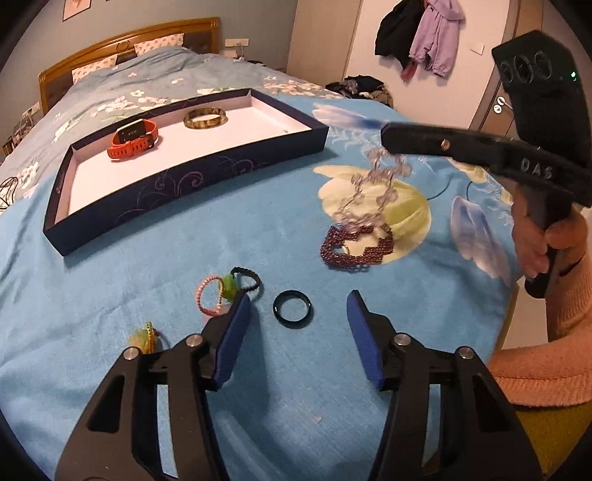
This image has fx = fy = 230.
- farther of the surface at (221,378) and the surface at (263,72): the surface at (263,72)
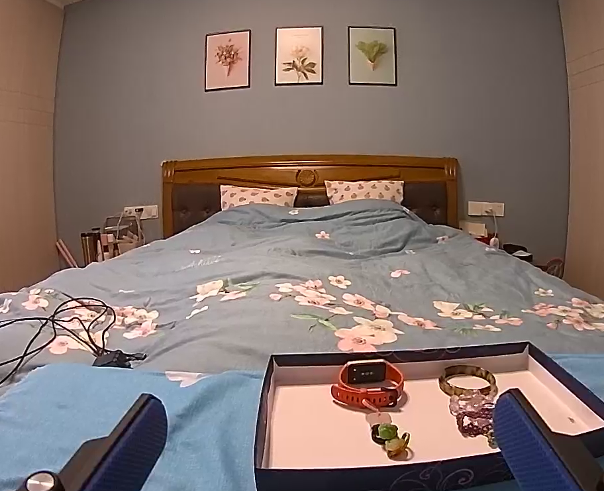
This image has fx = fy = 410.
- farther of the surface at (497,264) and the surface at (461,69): the surface at (461,69)
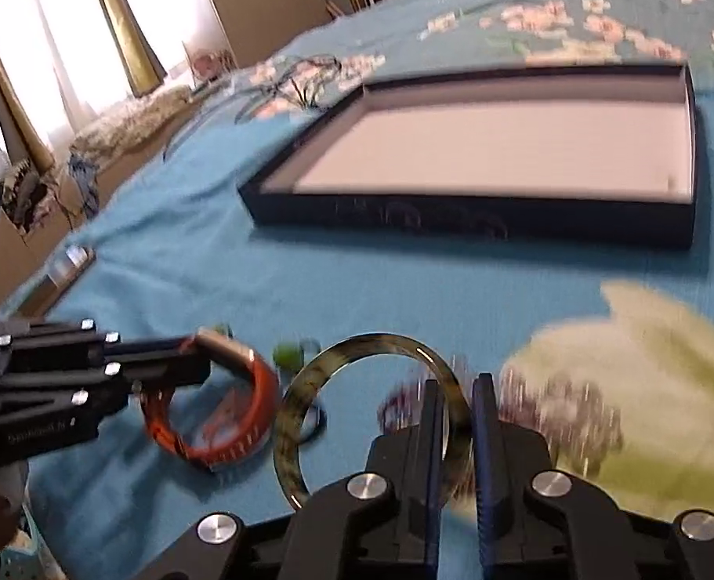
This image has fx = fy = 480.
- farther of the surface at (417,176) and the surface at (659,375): the surface at (417,176)
